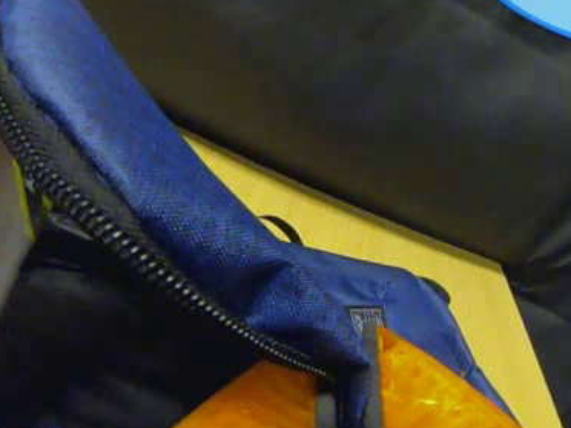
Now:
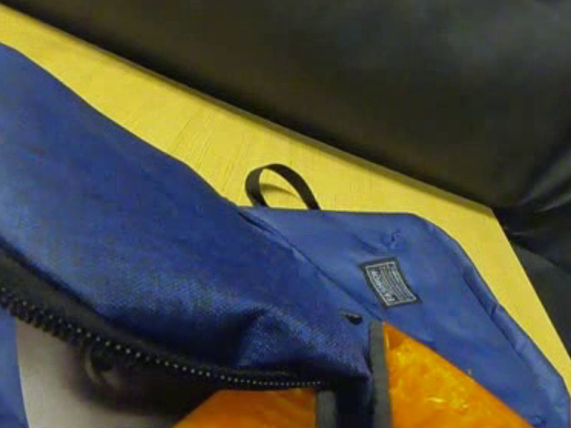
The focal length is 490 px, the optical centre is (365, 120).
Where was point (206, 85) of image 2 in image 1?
[209, 134]
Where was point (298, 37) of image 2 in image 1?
[297, 90]
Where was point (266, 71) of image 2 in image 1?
[266, 123]
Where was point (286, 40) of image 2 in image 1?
[285, 93]
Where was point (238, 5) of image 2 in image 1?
[238, 57]
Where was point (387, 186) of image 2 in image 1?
[387, 238]
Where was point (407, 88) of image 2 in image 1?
[408, 142]
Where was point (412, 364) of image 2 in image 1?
on the gripper
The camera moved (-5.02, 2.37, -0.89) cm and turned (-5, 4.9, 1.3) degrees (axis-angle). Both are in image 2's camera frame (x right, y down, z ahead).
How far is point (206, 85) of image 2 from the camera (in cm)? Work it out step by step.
Match in image 1: (209, 134)
Lens distortion: too large to triangulate
Depth ≈ 58.8 cm
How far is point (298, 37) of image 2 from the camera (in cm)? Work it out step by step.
Match in image 1: (297, 90)
Lens distortion: too large to triangulate
Depth ≈ 56.1 cm
